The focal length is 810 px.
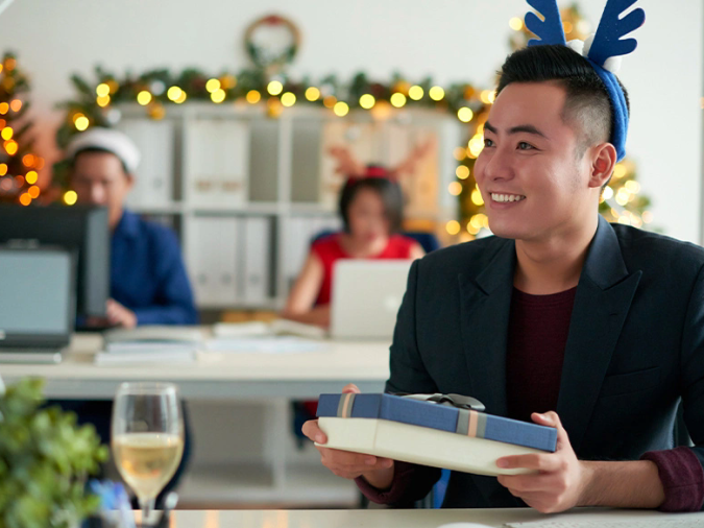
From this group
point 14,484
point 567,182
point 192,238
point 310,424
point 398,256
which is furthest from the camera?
point 192,238

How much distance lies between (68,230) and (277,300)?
2043 millimetres

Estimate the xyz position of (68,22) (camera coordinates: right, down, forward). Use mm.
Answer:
(-1550, -1320, 4448)

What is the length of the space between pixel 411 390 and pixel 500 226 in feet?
1.04

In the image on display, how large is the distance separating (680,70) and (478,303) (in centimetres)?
416

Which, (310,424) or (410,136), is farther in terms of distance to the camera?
(410,136)

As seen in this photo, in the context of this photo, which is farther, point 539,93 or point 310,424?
point 539,93

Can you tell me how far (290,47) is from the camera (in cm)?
452

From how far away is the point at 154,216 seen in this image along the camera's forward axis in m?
4.27

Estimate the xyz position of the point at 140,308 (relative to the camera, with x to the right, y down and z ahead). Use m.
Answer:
(-0.82, 0.17, 3.16)

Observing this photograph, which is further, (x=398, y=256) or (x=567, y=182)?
(x=398, y=256)

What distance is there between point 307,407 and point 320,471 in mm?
602

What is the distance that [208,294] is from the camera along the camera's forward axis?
4197 mm

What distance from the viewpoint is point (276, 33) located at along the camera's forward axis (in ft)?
15.0

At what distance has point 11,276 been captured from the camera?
215cm

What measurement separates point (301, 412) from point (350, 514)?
2.58 meters

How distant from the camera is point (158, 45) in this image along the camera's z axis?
4.52m

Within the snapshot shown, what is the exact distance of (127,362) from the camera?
209 centimetres

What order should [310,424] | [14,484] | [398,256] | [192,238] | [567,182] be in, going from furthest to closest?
[192,238] → [398,256] → [567,182] → [310,424] → [14,484]

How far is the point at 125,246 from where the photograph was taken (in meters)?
3.17

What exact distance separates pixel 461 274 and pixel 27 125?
3.15 metres

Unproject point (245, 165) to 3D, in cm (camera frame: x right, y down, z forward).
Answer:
(-55, -51, 419)

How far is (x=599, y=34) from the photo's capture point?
131cm
